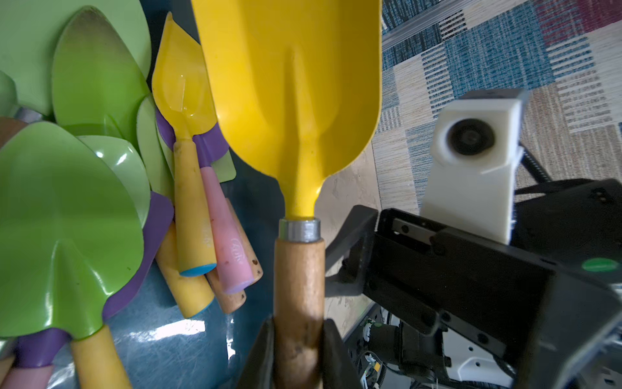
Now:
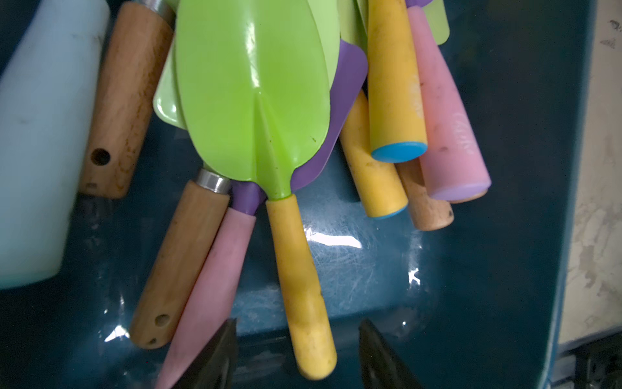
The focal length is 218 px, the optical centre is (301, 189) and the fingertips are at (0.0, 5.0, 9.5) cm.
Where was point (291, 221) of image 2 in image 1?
[101, 354]
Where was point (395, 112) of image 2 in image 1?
[193, 245]
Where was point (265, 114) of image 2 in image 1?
[72, 261]
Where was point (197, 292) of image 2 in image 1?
out of view
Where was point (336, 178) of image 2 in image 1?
[155, 290]
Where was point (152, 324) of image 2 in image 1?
out of view
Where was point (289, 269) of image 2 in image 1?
out of view
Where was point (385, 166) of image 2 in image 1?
[193, 277]
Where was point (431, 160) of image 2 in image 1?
[221, 269]
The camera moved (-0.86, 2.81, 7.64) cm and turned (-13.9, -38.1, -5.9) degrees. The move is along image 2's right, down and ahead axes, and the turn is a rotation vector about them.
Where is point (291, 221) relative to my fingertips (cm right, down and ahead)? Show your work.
In image 1: (101, 354)
Lens distortion: small, but non-square pixels can throw off triangulation
Estimated depth ~ 12.1 cm
Right of the camera = (x - centre x) * depth / focal length = (291 - 301) * 12.1 / 218 = -0.6 cm
Down from the camera = (y - centre y) * depth / focal length = (221 - 189) * 12.1 / 218 = 1.8 cm
From the fingertips = (right, down, depth) - fingertips = (-0.6, 1.8, 12.1) - (0.0, 5.0, 9.5) = (-0.6, -3.2, 2.6) cm
Would the fingertips close on that exact spot? no
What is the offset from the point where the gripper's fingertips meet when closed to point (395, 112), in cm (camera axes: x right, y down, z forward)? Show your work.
In image 1: (193, 245)
Lens distortion: small, but non-square pixels can throw off triangulation
Estimated depth ~ 10.5 cm
Right of the camera ~ 4.6 cm
Down from the camera ~ -3.5 cm
From the fingertips = (right, down, depth) - fingertips = (4.6, -3.5, 10.5) - (0.0, 5.0, 9.5) = (4.6, -8.5, 1.0) cm
Would the fingertips close on that exact spot? no
